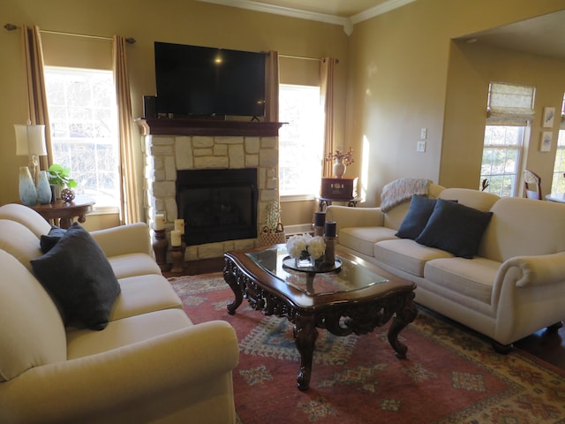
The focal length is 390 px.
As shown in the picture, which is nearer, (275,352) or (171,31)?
(275,352)

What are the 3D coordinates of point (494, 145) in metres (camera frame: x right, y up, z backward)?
(2.69, 0.84, -4.90)

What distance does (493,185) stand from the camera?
200 inches

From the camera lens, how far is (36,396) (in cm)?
115

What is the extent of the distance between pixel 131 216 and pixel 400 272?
2.91 meters

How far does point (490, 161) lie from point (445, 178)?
45.0 inches

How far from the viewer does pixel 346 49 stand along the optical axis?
5.40 meters

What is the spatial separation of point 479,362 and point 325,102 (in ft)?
12.3

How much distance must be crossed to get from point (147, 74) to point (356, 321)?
3.58 meters

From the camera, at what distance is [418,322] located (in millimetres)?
2859

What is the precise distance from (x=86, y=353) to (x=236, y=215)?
3133 millimetres

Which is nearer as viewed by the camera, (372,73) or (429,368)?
(429,368)

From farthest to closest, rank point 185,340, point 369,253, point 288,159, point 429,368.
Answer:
1. point 288,159
2. point 369,253
3. point 429,368
4. point 185,340

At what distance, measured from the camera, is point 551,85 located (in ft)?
16.9

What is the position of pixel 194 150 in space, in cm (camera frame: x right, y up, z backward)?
(-95, 67, -421)

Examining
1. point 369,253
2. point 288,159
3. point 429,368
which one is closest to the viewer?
point 429,368

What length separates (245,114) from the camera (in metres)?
4.56

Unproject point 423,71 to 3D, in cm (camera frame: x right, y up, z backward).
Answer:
(156, 155, -429)

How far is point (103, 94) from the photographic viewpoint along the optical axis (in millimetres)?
4246

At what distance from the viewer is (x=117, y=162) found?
13.8 feet

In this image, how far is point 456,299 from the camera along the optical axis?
2.66 m

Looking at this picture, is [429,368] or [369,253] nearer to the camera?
[429,368]

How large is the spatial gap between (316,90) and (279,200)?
1.62m
